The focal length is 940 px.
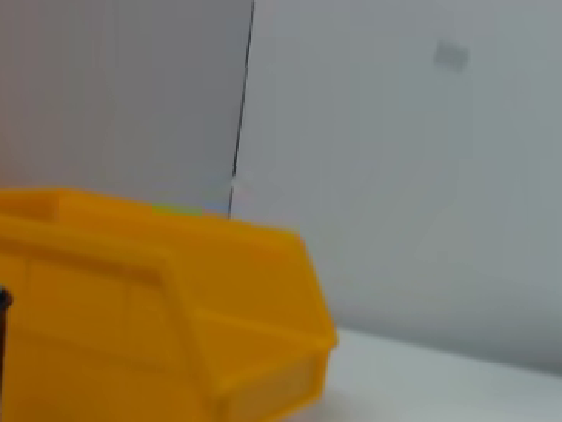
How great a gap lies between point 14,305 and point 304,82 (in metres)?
0.458

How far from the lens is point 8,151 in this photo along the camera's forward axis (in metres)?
0.634

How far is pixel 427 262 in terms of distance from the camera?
2.831 feet

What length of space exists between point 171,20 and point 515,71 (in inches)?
11.79

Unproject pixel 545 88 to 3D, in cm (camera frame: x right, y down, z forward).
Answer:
(23.1, -10.7, 81.4)

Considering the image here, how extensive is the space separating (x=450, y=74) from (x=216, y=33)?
213 millimetres

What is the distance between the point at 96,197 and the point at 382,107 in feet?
1.087

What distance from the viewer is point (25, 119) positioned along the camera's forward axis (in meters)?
0.645

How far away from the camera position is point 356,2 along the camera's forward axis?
0.869 m

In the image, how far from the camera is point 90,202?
2.082 feet

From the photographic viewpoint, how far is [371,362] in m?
0.761

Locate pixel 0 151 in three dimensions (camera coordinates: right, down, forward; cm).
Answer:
(-18.1, -3.8, 62.8)

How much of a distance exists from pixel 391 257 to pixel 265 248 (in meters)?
0.324

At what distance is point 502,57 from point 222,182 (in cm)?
28.8

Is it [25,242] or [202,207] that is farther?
[202,207]

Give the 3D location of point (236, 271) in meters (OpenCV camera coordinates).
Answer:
(-0.028, 0.038, 0.582)

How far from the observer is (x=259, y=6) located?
2.958 ft

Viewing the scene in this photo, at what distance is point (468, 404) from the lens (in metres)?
0.675

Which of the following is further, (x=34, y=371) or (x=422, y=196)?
(x=422, y=196)

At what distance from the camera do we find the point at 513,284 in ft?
2.739

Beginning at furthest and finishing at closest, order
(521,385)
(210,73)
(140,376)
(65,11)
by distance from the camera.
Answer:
(210,73)
(521,385)
(65,11)
(140,376)

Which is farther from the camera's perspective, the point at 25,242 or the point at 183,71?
the point at 183,71

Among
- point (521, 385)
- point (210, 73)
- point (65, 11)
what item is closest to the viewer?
point (65, 11)
